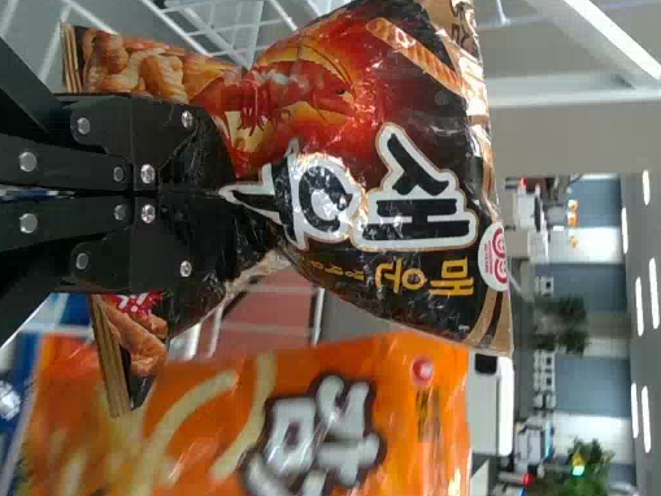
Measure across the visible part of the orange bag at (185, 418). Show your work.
Real size ≈ 21.9 cm
Edge pixels: (31, 418), (465, 418)
Apparent size = 465 - 31 = 434 px
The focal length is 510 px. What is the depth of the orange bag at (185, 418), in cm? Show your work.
Distance = focal length × real size / apparent size = 510 × 21.9 / 434 = 25.7 cm
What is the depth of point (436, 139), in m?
0.144
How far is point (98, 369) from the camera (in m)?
0.262
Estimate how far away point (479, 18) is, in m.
1.513
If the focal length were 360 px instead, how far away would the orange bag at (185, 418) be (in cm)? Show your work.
Distance = focal length × real size / apparent size = 360 × 21.9 / 434 = 18.2 cm
